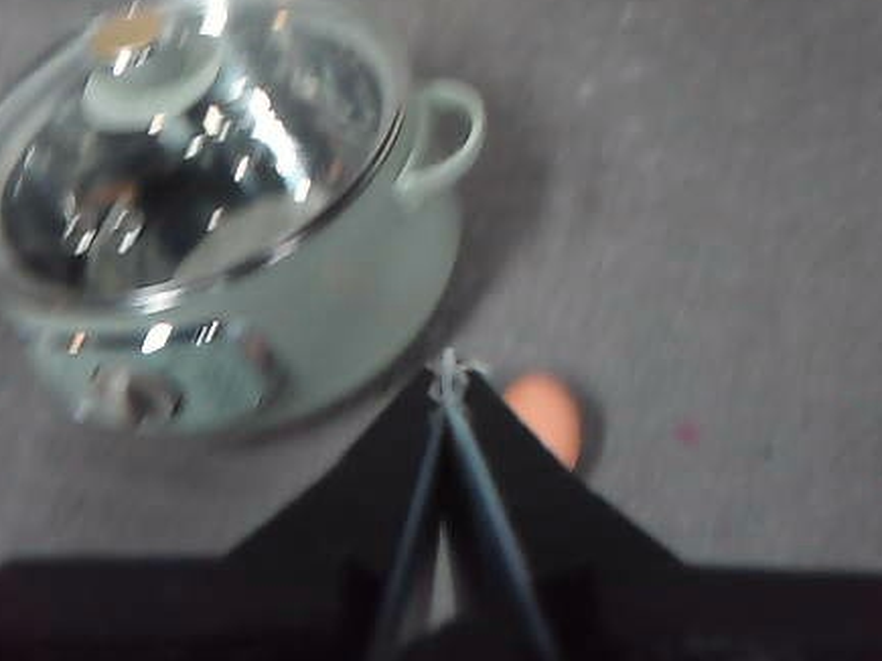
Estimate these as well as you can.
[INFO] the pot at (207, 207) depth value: 56 cm
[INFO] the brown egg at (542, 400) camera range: 43 cm
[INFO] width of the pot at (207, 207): 23 cm
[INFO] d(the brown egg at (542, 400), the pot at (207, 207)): 25 cm
